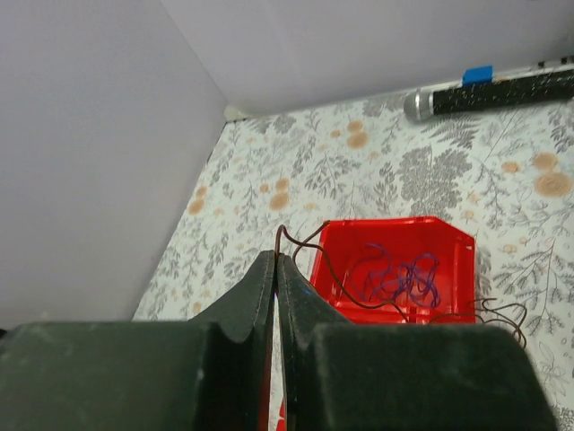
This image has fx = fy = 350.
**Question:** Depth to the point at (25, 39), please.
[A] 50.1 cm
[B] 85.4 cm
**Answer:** A

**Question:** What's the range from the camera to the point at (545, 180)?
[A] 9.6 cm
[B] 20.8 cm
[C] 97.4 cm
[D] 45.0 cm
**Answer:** D

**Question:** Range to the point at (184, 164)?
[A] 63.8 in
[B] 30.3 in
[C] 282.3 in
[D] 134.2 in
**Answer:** B

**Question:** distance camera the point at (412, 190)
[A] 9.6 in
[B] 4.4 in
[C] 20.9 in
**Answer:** C

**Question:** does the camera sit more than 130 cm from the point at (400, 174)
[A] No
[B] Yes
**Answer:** A

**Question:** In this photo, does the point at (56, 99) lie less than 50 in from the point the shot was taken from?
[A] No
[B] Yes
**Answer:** B

